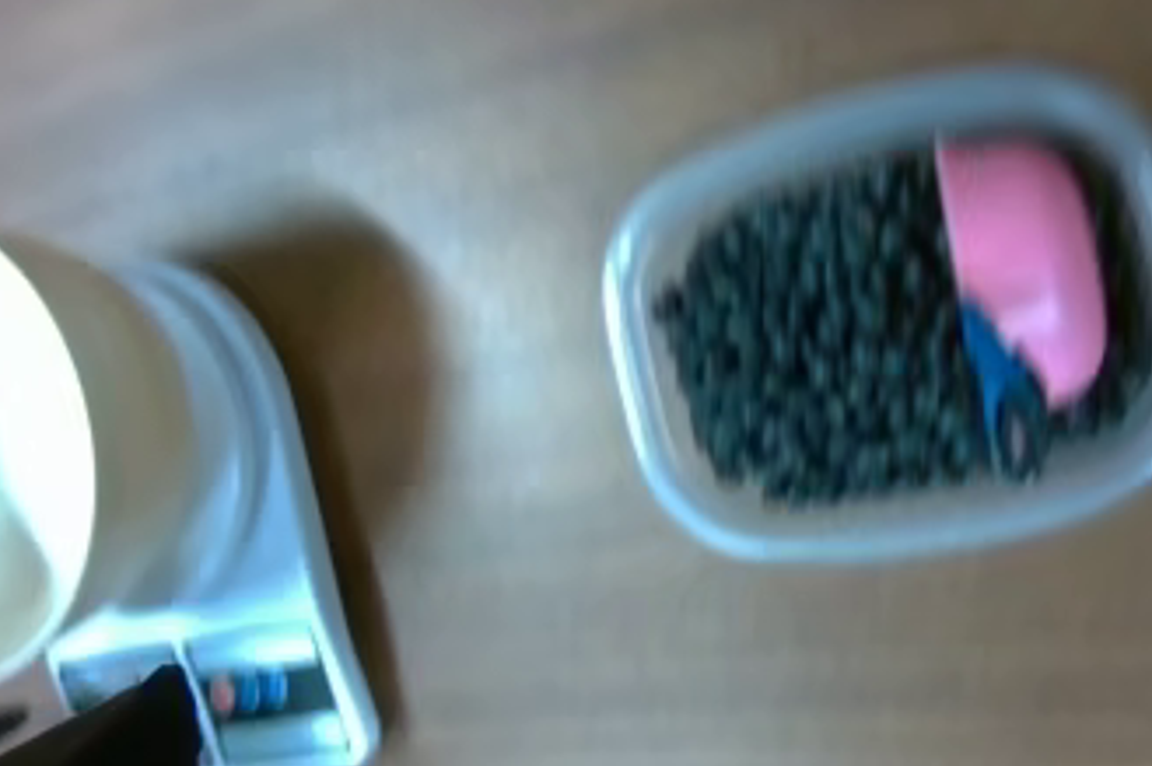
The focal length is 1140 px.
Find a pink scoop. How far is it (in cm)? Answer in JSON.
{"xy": [1020, 239], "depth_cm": 27.7}
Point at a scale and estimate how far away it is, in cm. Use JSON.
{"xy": [236, 613], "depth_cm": 44.7}
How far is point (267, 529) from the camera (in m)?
0.438
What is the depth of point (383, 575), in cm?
45.2
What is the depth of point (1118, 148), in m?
0.283
